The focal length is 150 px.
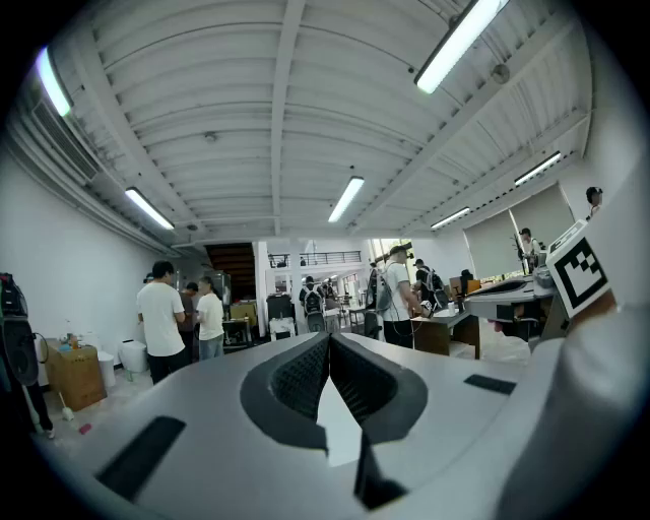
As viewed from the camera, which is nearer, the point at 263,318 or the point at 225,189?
the point at 225,189

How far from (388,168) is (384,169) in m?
0.061

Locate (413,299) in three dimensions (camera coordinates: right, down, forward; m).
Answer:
(0.822, 0.379, 1.309)

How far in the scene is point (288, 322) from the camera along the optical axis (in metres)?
2.636

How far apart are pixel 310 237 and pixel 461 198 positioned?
3.630 metres

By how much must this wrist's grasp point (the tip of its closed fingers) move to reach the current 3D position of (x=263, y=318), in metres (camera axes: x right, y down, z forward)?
(-1.403, 1.269, 3.031)

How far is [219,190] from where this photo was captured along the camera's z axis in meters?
1.873

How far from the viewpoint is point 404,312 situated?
1328 mm

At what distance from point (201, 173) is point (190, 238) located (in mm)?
1941

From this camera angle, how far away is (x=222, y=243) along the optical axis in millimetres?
3057

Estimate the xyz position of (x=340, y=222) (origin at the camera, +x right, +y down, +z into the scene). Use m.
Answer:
(0.339, -0.861, 3.590)

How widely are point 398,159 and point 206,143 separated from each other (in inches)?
92.21

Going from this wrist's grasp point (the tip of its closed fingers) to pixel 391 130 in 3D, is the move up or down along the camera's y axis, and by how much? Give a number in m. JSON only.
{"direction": "up", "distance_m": 1.478}

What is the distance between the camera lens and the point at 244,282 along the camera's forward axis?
3976mm

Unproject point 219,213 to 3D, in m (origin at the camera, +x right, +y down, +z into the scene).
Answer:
(-1.959, -0.832, 2.434)

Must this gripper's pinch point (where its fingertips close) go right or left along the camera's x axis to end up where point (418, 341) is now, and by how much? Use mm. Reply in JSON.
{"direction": "right", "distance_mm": 1019}

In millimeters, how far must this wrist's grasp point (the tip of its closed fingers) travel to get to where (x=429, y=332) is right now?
1761

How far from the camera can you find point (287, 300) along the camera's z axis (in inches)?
127.08

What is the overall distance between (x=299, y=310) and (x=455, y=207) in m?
4.426

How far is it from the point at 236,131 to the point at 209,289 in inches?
75.64

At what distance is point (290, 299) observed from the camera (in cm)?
332.6

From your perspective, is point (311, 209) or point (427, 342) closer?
point (427, 342)

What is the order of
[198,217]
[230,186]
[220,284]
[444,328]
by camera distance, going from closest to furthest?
[444,328], [230,186], [198,217], [220,284]

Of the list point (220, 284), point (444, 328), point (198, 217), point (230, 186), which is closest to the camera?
point (444, 328)

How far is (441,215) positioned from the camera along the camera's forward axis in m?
3.436

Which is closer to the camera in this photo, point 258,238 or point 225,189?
point 225,189

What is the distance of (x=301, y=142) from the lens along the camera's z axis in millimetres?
1435
